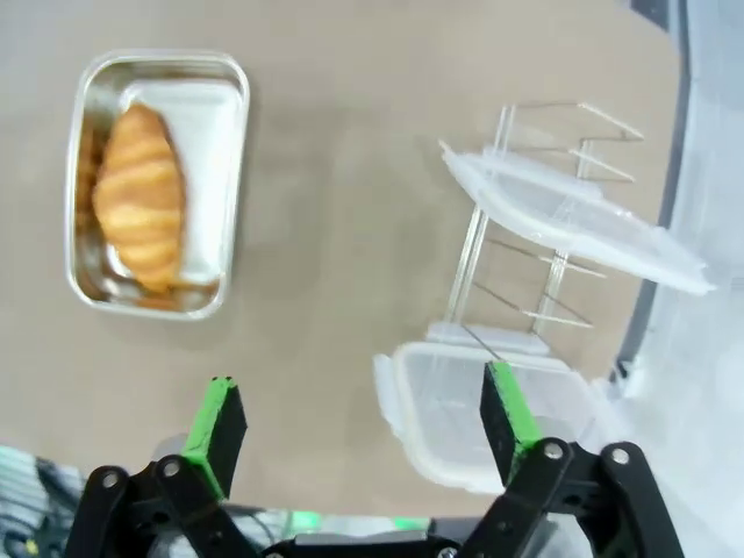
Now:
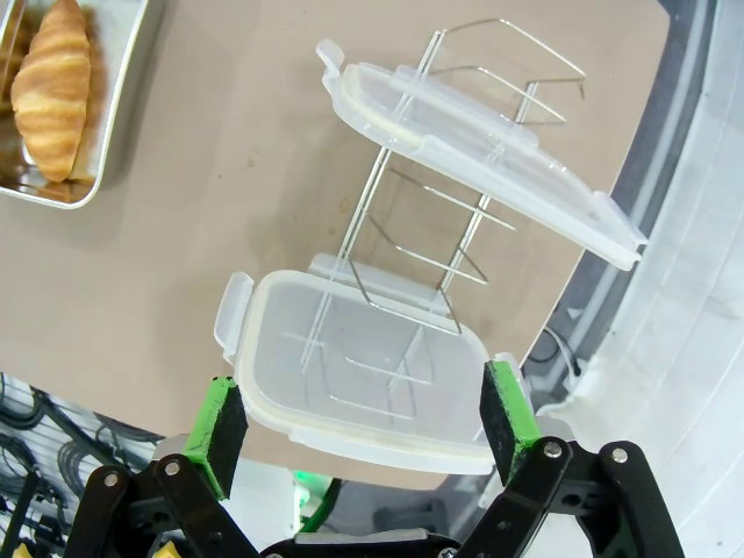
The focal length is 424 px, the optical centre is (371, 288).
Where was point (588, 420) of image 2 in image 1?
[642, 418]
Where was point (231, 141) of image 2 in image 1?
[338, 233]
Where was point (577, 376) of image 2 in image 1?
[624, 378]
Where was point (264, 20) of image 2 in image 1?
[351, 113]
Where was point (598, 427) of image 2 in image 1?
[653, 424]
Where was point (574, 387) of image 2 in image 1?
[624, 389]
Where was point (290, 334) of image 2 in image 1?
[437, 403]
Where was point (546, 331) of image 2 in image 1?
hidden
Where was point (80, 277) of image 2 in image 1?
[193, 378]
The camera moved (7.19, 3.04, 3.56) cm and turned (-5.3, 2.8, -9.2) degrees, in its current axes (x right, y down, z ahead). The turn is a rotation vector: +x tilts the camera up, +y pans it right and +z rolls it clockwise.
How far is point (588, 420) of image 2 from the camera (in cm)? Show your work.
In image 1: (642, 418)
Lens distortion: too large to triangulate
Depth by eye ≈ 139.7 cm
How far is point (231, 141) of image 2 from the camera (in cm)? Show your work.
In image 1: (338, 233)
Lens distortion: too large to triangulate
Depth by eye ≈ 29.3 cm
